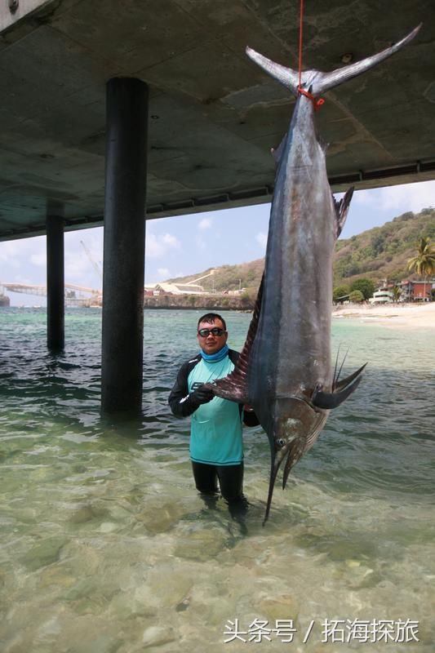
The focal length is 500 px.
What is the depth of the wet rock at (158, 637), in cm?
323.8
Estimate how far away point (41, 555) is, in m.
4.195
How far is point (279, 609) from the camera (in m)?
3.514
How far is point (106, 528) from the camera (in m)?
4.660
